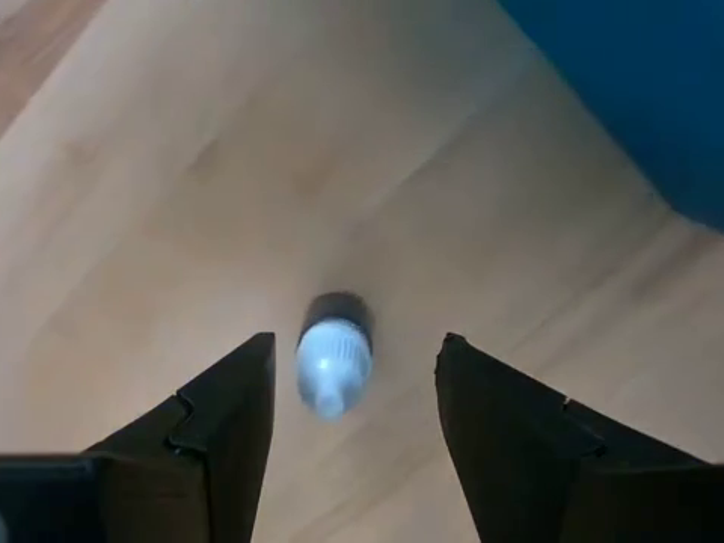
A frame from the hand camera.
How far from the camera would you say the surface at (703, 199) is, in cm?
About 11.1 cm.
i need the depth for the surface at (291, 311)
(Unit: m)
0.140 m, roughly.
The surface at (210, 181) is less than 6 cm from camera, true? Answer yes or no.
No.
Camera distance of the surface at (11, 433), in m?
Close to 0.150 m.
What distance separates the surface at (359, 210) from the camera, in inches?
It's 5.2 in away.
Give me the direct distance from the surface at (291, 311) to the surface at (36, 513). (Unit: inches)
My estimate is 4.2 in.
